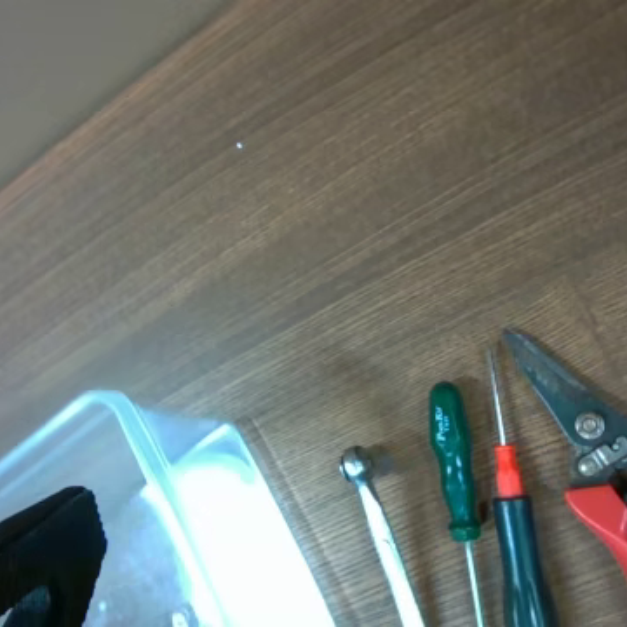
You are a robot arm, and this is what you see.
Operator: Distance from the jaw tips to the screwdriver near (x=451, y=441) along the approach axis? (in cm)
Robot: 14.6 centimetres
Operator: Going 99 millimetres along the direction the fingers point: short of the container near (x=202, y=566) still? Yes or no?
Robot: yes
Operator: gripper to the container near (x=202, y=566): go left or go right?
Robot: left
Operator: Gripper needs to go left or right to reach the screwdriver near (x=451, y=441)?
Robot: right
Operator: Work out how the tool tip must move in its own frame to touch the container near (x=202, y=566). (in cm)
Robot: 9.9 centimetres left, 19.5 centimetres down, 15.9 centimetres forward
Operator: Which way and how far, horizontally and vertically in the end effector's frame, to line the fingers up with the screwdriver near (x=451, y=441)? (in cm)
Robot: 3.6 centimetres right, 9.6 centimetres down
